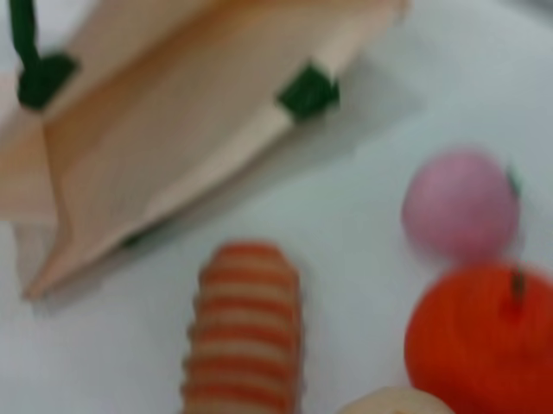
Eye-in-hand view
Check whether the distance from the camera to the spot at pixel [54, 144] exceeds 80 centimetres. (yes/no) No.
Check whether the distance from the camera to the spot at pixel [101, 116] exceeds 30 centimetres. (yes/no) Yes.
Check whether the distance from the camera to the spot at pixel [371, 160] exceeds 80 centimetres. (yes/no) No.
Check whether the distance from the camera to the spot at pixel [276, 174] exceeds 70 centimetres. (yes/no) No.
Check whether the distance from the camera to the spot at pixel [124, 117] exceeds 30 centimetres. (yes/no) Yes.
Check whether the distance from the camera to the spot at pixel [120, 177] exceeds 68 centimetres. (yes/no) No.
